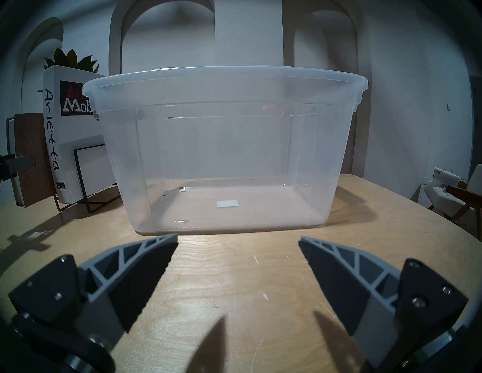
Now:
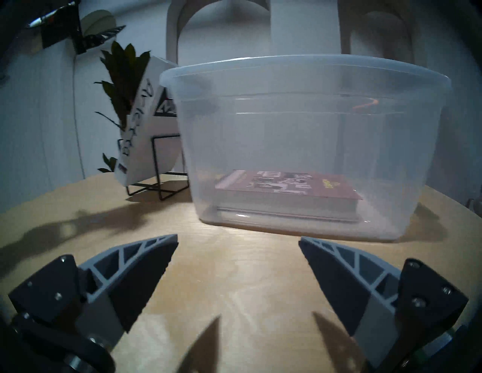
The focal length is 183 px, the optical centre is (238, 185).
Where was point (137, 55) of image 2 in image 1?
[78, 60]
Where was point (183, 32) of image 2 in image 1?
[128, 35]
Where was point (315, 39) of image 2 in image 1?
[258, 40]
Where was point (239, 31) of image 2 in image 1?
[184, 32]
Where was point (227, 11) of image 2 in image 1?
[172, 13]
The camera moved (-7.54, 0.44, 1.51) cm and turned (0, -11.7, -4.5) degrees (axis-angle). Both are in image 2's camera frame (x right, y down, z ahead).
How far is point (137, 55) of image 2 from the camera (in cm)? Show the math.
Match in image 1: (78, 60)
Lens distortion: too large to triangulate
Estimated depth: about 129.1 cm
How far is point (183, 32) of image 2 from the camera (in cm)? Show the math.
Match in image 1: (128, 35)
Lens distortion: too large to triangulate
Estimated depth: about 138.1 cm
